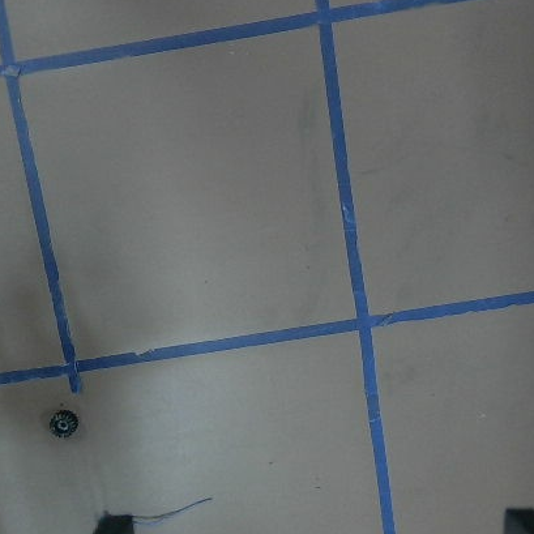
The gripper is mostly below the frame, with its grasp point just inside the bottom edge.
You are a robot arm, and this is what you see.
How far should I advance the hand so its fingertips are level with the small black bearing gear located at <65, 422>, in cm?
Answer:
34.7 cm.
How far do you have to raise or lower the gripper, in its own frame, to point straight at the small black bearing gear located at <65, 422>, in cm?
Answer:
Down 8.0 cm.
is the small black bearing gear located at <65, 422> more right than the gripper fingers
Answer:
no
